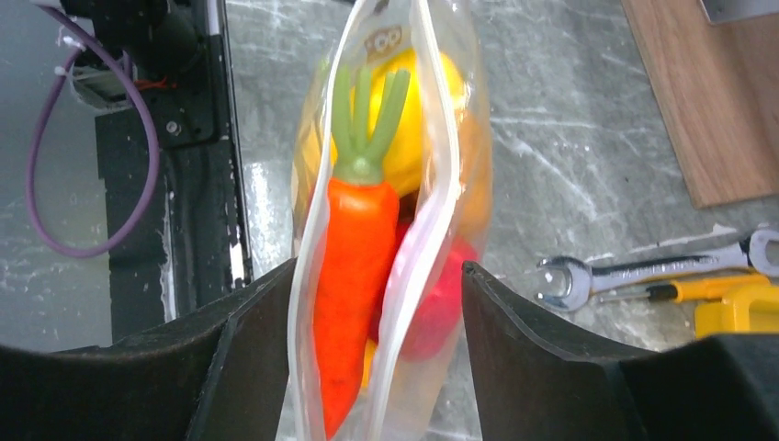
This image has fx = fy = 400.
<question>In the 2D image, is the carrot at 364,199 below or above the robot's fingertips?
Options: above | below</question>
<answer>above</answer>
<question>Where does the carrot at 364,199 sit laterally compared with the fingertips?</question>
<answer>left 0.7 cm</answer>
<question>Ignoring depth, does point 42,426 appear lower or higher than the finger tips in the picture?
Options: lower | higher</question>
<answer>lower</answer>
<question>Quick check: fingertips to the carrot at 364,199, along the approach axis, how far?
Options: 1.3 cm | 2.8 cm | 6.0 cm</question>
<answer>2.8 cm</answer>
